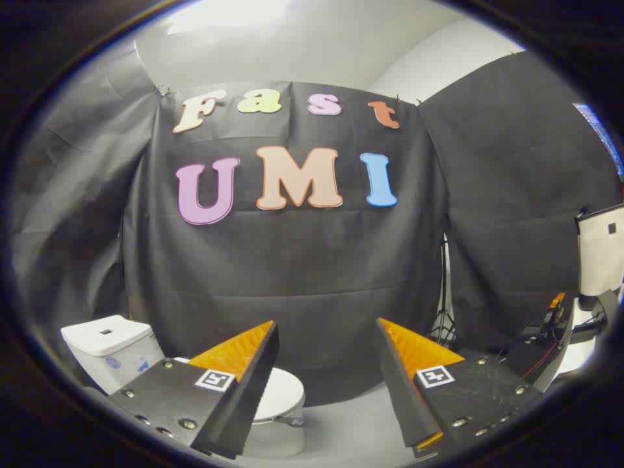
### how far away is the tripod leg @ (443, 319) from the camera in this shot
[cm] Format: JSON
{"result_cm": 92.5}

### Find the distance between point (188, 243) and the camera. [cm] Format: JSON
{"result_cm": 83.0}

### Which one's nearer, point (358, 377) or point (506, 268)? Format: JSON
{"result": "point (506, 268)"}

### For my depth test, please say which of point (405, 104) and point (397, 307) is the farther object. Format: JSON
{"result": "point (405, 104)"}

### Give me the range from the camera to point (327, 171). [cm] Format: JSON
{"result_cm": 91.2}

